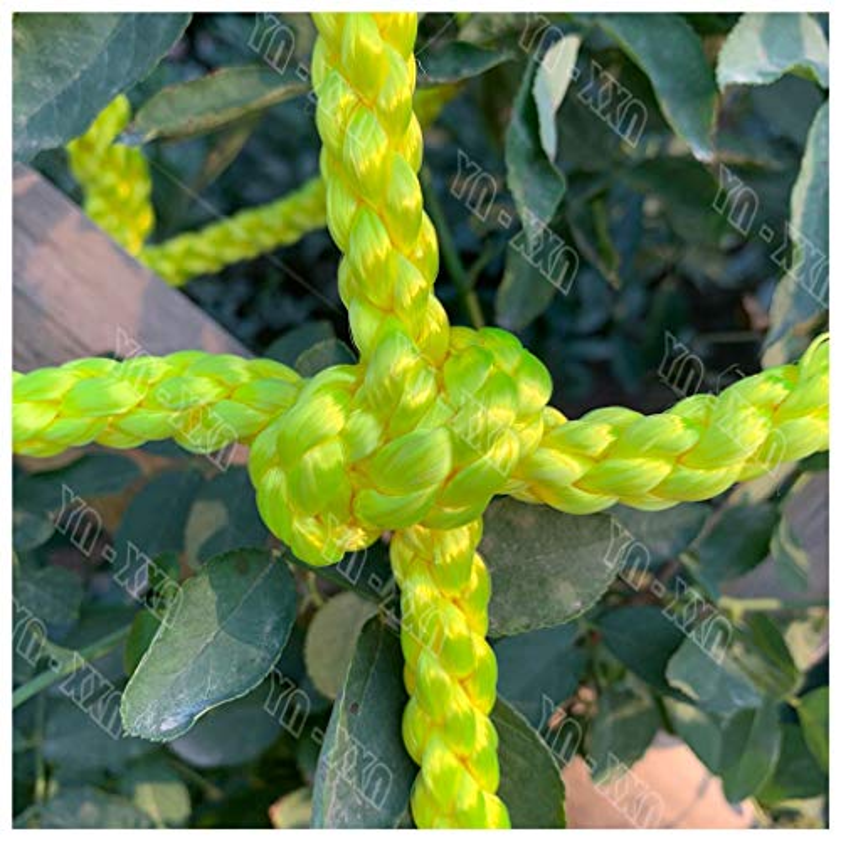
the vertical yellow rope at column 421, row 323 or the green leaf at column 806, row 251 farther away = the green leaf
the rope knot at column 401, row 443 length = 3.6cm
